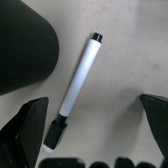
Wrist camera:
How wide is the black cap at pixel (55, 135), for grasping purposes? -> 1.4 cm
